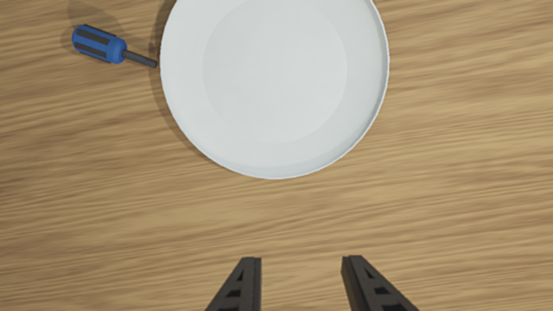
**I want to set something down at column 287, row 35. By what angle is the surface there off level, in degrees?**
0

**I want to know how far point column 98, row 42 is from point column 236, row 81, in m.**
0.13

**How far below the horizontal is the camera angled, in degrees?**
64

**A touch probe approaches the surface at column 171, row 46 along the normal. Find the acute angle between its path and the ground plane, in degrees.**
56

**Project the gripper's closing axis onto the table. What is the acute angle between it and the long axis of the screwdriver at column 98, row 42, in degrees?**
20

